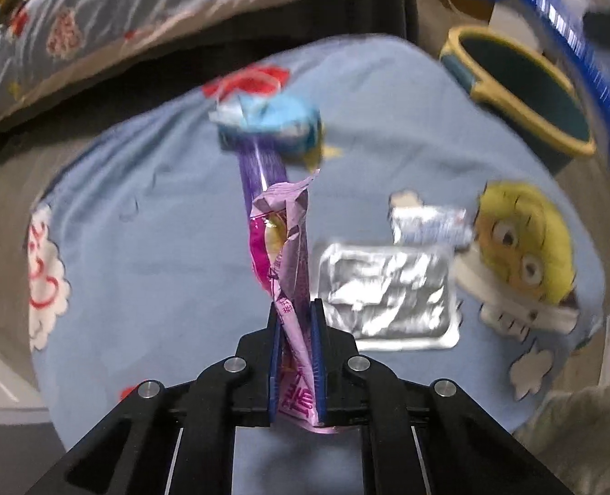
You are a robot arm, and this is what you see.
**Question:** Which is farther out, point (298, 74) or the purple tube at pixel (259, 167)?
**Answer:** Point (298, 74).

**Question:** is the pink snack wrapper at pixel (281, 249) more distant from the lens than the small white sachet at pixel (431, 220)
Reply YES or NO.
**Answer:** NO.

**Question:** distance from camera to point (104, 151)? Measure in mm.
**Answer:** About 219 millimetres.

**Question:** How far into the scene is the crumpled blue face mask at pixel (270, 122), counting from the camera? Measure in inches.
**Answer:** About 7.7 inches.

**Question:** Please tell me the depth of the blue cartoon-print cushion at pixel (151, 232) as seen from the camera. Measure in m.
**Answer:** About 0.198 metres.

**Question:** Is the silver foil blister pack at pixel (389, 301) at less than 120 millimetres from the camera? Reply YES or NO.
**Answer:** NO.

